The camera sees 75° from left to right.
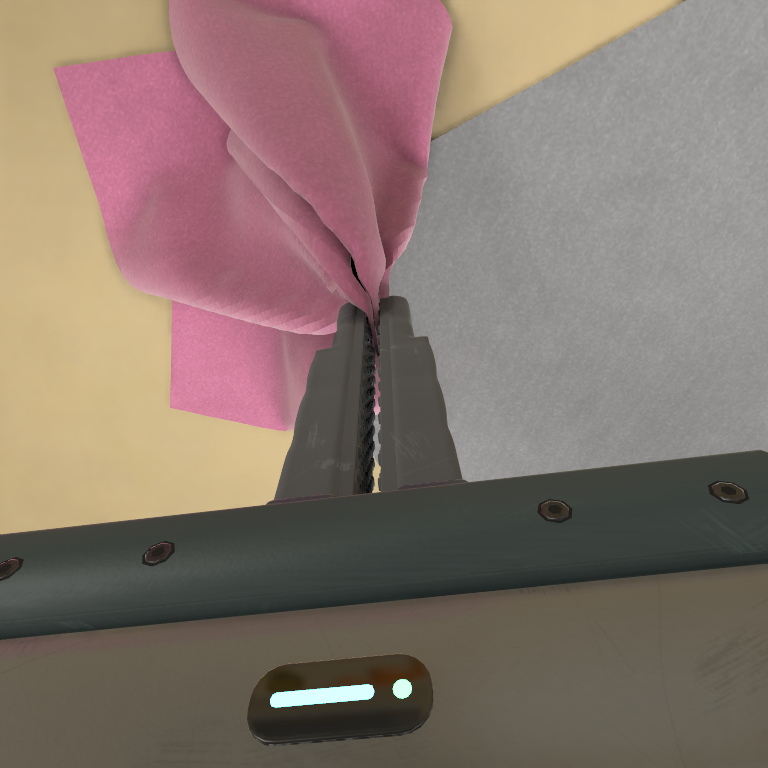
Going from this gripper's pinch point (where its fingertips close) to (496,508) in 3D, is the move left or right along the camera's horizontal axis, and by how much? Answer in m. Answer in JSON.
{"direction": "right", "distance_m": 0.019}

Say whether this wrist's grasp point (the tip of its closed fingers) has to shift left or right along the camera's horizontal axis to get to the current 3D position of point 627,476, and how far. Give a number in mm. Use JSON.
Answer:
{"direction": "right", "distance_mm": 40}

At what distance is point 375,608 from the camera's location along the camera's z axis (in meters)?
0.061

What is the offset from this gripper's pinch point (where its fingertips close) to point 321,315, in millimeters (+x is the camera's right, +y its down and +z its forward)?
(-25, -7, 19)

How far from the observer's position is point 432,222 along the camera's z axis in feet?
1.045

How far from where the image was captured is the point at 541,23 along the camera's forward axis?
10.64 inches

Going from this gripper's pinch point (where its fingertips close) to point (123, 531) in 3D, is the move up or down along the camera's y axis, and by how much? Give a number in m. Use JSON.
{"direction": "down", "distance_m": 0.047}

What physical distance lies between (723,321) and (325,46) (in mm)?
312

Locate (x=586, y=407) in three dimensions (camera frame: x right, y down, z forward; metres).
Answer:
(0.154, 0.018, 0.381)

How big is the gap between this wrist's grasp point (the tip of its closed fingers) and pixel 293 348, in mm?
116

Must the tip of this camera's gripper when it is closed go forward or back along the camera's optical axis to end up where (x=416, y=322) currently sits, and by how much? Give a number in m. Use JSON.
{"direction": "forward", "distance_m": 0.143}

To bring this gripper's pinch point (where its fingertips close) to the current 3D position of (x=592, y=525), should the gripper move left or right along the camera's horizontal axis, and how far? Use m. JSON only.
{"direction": "right", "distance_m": 0.031}

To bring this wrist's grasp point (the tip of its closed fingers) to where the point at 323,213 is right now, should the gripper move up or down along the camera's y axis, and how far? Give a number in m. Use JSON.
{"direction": "up", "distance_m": 0.038}

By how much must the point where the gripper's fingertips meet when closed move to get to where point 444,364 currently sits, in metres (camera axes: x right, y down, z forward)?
(0.047, 0.010, 0.159)

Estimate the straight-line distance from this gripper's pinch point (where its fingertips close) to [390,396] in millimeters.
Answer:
82

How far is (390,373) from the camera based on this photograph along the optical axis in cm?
14.1

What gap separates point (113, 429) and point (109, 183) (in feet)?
0.611

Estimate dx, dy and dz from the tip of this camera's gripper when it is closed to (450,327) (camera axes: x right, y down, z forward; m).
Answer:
(0.050, -0.016, 0.145)

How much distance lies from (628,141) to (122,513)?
472 mm

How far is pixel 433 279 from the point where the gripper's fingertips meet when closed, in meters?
0.142
